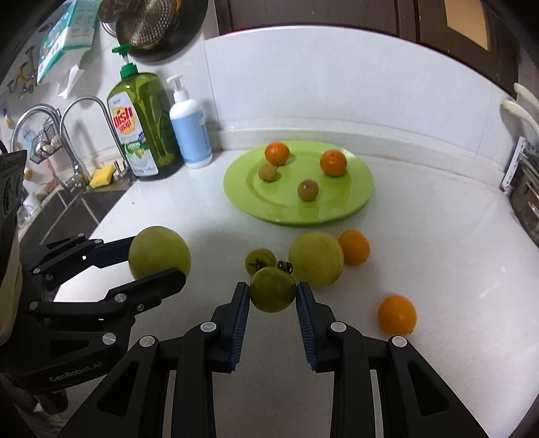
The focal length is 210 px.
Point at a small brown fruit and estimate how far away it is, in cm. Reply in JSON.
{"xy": [307, 189], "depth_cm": 25.5}
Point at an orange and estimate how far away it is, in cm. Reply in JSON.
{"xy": [397, 317], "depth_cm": 13.6}
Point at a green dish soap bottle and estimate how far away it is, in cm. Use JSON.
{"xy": [139, 105], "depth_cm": 25.1}
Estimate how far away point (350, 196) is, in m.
0.257
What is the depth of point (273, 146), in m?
0.317
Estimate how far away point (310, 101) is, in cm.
32.5
